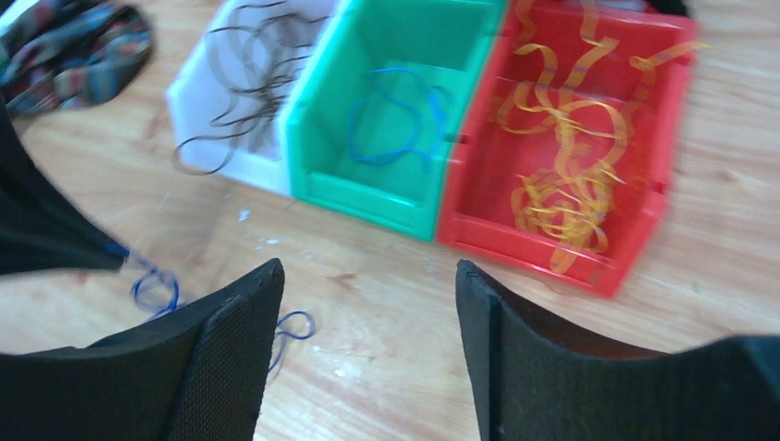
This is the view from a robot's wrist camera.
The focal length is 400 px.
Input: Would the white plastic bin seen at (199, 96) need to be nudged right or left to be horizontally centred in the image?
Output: right
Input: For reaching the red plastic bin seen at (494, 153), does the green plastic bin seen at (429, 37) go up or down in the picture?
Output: down
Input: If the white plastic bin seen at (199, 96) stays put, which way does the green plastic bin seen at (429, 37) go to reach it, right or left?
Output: left
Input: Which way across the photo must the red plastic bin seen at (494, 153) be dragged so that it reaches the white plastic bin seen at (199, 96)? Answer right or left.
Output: left
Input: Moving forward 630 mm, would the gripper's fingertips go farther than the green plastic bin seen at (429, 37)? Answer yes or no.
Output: Yes
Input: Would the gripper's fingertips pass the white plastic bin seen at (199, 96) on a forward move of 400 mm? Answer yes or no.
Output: Yes
